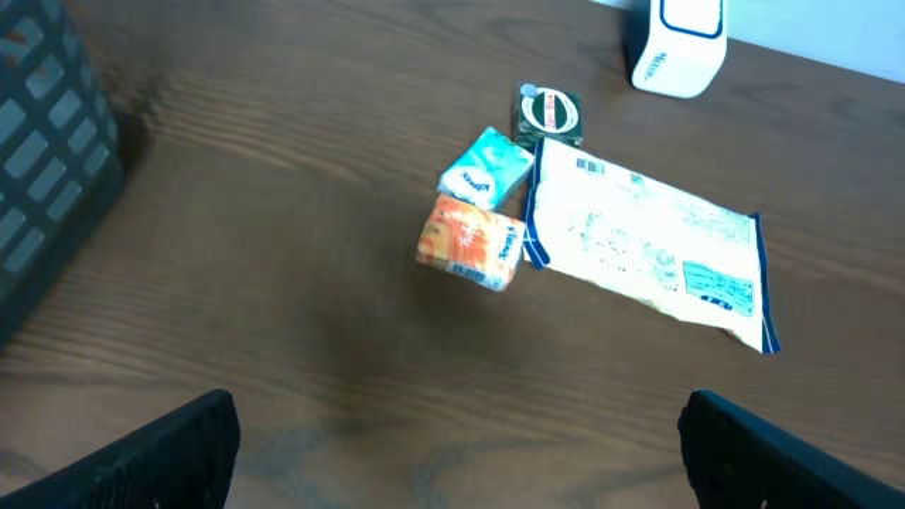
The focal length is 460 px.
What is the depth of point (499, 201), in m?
0.371
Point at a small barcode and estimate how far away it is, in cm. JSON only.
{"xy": [583, 163], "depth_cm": 38.4}
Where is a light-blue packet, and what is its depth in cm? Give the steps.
Pixel: (488, 171)
Opposite edges: (464, 154), (510, 194)
Size in the image = sqrt((510 - 464)**2 + (194 - 154)**2) = 61 px
Real size ~ 5.0 cm
Distance from the camera = focal length * real size / size in the image = 460 * 5.0 / 61 = 37.7 cm
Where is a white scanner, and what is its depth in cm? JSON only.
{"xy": [676, 27], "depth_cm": 46.5}
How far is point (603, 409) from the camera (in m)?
0.336
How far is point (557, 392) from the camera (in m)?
0.334
